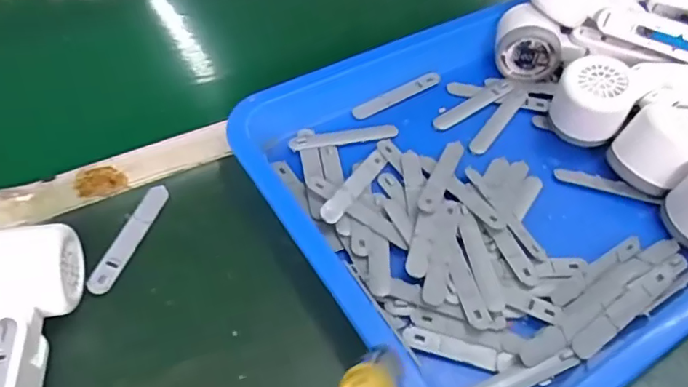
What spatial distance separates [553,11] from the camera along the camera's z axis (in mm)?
509

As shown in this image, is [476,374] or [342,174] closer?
[476,374]

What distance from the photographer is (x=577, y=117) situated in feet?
1.462

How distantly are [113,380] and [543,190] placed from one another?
34.2cm

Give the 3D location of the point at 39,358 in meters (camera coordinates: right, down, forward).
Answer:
(-0.183, 0.099, 0.335)

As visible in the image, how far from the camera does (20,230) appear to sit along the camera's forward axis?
34.1cm

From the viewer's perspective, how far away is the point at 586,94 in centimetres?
43.1

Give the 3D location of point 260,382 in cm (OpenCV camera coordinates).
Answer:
(-5.1, 11.7, 34.4)

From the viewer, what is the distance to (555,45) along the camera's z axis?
1.646 ft

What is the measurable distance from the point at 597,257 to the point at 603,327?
0.202 feet

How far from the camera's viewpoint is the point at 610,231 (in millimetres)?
424

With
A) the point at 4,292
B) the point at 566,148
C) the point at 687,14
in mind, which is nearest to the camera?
the point at 4,292

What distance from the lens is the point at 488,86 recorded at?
20.72 inches

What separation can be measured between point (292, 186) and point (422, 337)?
0.505ft

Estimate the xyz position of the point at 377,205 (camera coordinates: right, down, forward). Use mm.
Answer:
(25, 9, 423)

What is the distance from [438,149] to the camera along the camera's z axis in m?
0.472

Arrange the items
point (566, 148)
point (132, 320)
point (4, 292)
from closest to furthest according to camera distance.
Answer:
point (4, 292) < point (132, 320) < point (566, 148)

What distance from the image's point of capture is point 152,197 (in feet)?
1.403

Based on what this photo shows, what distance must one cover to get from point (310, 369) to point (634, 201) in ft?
0.953

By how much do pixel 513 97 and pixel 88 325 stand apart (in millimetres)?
396

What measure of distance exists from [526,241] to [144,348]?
274mm

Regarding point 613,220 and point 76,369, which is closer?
point 76,369

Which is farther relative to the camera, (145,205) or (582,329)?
(145,205)
